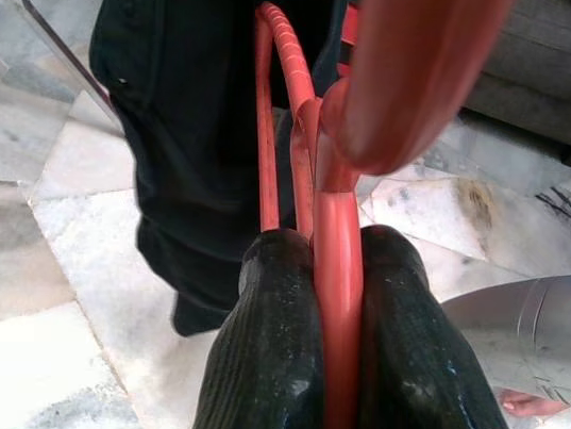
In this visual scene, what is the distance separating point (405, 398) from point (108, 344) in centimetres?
75.6

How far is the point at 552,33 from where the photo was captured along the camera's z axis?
0.934m

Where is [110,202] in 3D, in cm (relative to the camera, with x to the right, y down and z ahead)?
(-34.4, -2.2, 84.4)

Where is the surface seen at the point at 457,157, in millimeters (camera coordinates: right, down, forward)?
(477, -159, 1183)

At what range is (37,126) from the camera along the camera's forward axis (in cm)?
89.2

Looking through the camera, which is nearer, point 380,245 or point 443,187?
point 380,245

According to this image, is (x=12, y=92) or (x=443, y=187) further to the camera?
(x=443, y=187)

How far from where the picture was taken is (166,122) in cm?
22.8

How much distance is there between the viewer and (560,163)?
4.193 feet

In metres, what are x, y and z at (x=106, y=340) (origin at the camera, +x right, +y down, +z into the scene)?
(-0.300, 0.211, 0.719)

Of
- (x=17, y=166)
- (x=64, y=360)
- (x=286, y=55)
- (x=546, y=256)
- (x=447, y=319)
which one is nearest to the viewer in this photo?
(x=447, y=319)

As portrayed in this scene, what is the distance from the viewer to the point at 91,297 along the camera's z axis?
0.747m

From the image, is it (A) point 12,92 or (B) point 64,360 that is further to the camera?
(A) point 12,92

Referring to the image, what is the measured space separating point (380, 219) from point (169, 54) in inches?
33.31

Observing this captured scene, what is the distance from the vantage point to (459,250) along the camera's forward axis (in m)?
1.015

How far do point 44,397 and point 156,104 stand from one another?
0.621 metres

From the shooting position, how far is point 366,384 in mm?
63

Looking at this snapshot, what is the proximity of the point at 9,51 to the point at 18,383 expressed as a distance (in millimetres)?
741

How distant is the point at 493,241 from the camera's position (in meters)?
1.059

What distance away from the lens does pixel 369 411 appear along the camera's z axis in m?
0.062

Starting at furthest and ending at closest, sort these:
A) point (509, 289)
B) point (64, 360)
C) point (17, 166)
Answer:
point (17, 166)
point (64, 360)
point (509, 289)

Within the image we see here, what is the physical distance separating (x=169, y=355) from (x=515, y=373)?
0.576m

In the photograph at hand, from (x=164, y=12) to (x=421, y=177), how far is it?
99.9 centimetres
